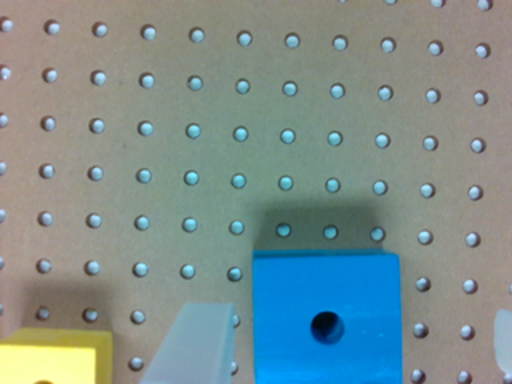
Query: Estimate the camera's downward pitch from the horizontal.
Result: 89°
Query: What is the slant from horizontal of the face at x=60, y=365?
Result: 1°
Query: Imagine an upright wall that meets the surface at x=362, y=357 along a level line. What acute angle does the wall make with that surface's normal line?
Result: 1°
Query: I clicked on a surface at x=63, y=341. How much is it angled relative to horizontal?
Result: 89°
